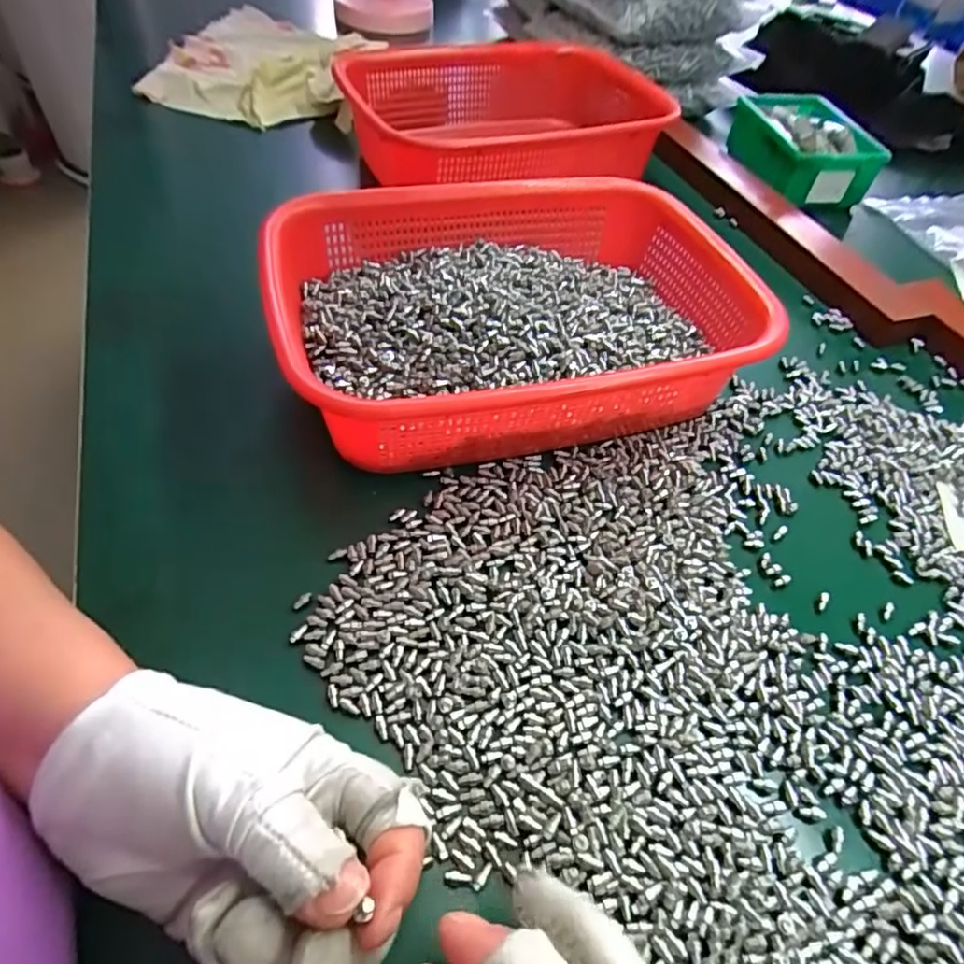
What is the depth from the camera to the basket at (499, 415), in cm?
38.0
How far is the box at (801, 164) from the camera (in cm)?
62.5
